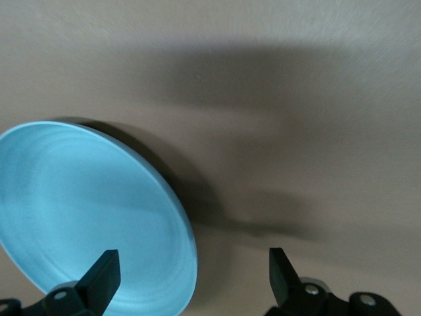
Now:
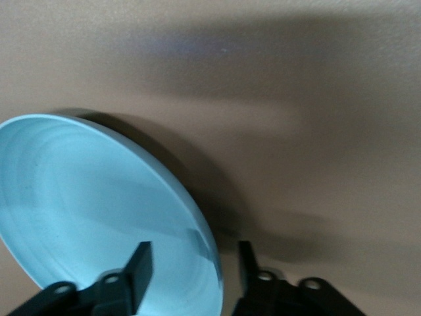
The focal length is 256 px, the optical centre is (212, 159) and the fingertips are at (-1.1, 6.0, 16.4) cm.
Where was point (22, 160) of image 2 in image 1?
[21, 162]
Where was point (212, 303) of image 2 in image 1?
[188, 282]
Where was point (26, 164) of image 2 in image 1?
[25, 166]
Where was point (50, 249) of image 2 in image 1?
[40, 244]
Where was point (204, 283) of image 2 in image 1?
[181, 266]
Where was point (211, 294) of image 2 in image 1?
[187, 274]
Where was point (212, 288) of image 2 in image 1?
[188, 268]
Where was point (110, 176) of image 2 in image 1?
[103, 174]
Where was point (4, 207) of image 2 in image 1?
out of view
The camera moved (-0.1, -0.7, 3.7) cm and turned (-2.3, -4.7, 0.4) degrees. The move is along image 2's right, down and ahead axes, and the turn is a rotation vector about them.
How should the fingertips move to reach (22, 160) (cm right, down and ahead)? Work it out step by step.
In image 1: (21, 162)
Lens distortion: small
Corrected for the turn = (21, 162) rotated by (2.3, 4.7, -0.4) degrees = (52, 153)
Shift in x = 52 - 22 = 30 px
Pixels from centre = 52 - 212 = -160 px
Depth = (focal length * move right - pixels from centre * move ahead) / shift = (256 * (-0.1) - (-160) * 3.7) / 30 = (-25.6 - (-592)) / 30 = 566.4 / 30 = 18.9 cm
Right of the camera ~ -14.3 cm
Down from the camera ~ 0.1 cm
From the fingertips = (right, down, depth) - fingertips = (-14.3, 0.1, 18.9) - (-1.1, 6.0, 16.4) = (-13.2, -5.9, 2.5) cm
Is that point where the fingertips would close? no
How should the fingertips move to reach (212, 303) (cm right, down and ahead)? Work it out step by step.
In image 1: (188, 282)
Lens distortion: small
Corrected for the turn = (188, 282) rotated by (2.3, 4.7, -0.4) degrees = (210, 269)
Shift in y = 269 - 303 = -34 px
Pixels from centre = 269 - 159 = 110 px
Depth = (focal length * move down - pixels from centre * move ahead) / shift = (256 * (-0.7) - 110 * 3.7) / (-34) = (-179.2 - 407) / (-34) = -586.2 / (-34) = 17.2 cm
Right of the camera = (x - centre x) * depth / focal length = (212 - 212) * 17.2 / 256 = 0.0 cm
Down from the camera = (y - centre y) * depth / focal length = (303 - 159) * 17.2 / 256 = 9.7 cm
From the fingertips = (right, down, depth) - fingertips = (0.0, 9.7, 17.2) - (-1.1, 6.0, 16.4) = (1.1, 3.7, 0.8) cm
Is that point where the fingertips would close? no
